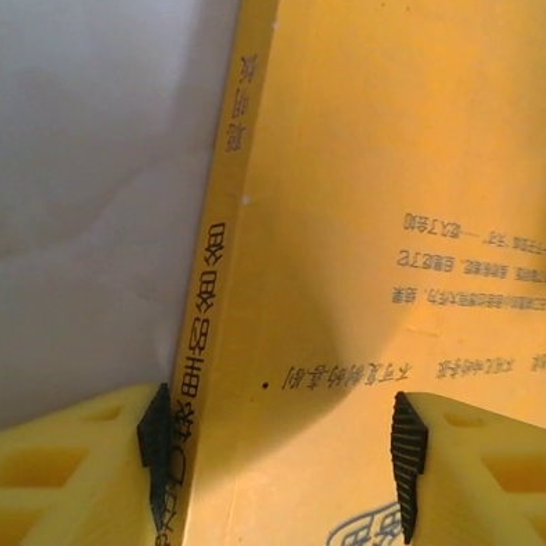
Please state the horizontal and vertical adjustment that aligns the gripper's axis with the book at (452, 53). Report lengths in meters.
0.033 meters right; 0.054 meters up

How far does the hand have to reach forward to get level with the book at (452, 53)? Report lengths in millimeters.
44 millimeters

